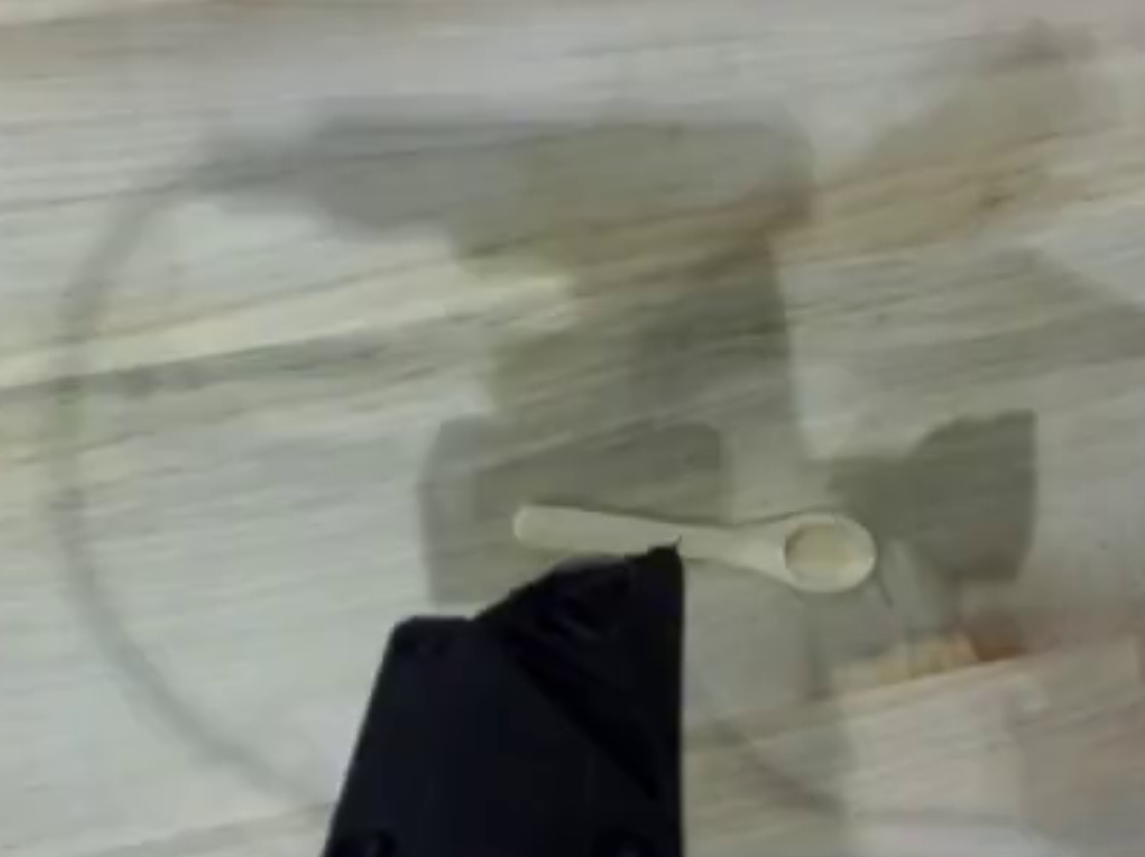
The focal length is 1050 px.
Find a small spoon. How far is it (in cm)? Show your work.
Pixel: (812, 547)
Edge pixels: (527, 545), (875, 553)
Apparent size = √((875 − 527)² + (553 − 545)²) = 348 px
Real size ≈ 10.9 cm
Distance = focal length × real size / apparent size = 1050 × 10.9 / 348 = 32.9 cm
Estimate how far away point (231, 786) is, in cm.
31.7
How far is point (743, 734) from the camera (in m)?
0.34
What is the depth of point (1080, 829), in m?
0.36
